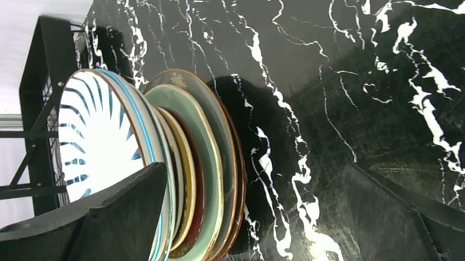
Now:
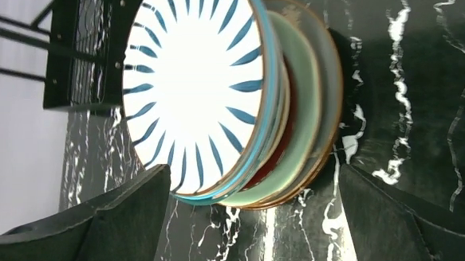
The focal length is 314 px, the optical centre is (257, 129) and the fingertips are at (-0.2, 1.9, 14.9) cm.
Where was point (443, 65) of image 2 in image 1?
[298, 62]
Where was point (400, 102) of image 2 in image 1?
[283, 107]
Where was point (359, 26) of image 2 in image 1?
[232, 64]
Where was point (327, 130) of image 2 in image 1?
[230, 160]
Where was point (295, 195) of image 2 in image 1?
[240, 232]
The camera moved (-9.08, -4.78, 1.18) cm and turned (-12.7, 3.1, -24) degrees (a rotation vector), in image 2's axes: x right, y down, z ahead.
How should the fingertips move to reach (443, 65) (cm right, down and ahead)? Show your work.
Match in image 1: (298, 62)
Lens distortion: small
Corrected for the turn = (298, 62) rotated by (12.7, -3.1, 24) degrees = (323, 8)
Shift in x = 323 − 443 = -120 px
Pixels from centre = 323 − 257 = 66 px
Depth = (focal length × move right − pixels from centre × move ahead) / shift = (314 × (-9.08) − 66 × 1.18) / (-120) = (-2851.12 − 77.88) / (-120) = -2929 / (-120) = 24.4 cm
Right of the camera ≈ 14.7 cm
Down from the camera ≈ -5.1 cm
Offset = (right, down, depth) − fingertips = (14.7, -5.1, 24.4) − (-0.2, 1.9, 14.9) = (14.9, -7.0, 9.5) cm
Would closing now pinch that exact spot? no
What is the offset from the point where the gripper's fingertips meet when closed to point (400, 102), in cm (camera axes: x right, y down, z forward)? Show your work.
Match in image 1: (283, 107)
Lens distortion: small
Corrected for the turn = (283, 107) rotated by (12.7, -3.1, 24) degrees = (289, 47)
Shift in x = 289 − 400 = -111 px
Pixels from centre = 289 − 257 = 32 px
Depth = (focal length × move right − pixels from centre × move ahead) / shift = (314 × (-9.08) − 32 × 1.18) / (-111) = (-2851.12 − 37.76) / (-111) = -2888.88 / (-111) = 26.0 cm
Right of the camera ≈ 12.0 cm
Down from the camera ≈ -2.3 cm
Offset = (right, down, depth) − fingertips = (12.0, -2.3, 26.0) − (-0.2, 1.9, 14.9) = (12.2, -4.2, 11.1) cm
Would closing now pinch that exact spot? no
